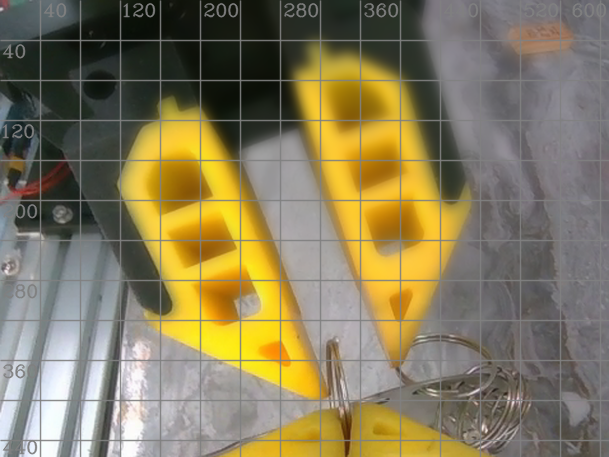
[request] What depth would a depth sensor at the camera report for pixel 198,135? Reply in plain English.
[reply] Depth: 9.5 centimeters.
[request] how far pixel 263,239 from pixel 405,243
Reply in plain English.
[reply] Straight line: 3.2 centimeters.
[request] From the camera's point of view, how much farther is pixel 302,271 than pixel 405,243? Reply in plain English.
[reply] 25.1 centimeters, approximately.
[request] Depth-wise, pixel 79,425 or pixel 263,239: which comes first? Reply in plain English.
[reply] Pretty sure it's pixel 263,239.
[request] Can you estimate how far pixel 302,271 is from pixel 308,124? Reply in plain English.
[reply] The distance is about 27.4 centimeters.
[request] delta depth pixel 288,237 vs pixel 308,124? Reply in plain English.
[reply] About 28.7 centimeters.
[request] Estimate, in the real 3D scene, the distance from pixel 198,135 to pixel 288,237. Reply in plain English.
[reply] Straight line: 28.8 centimeters.
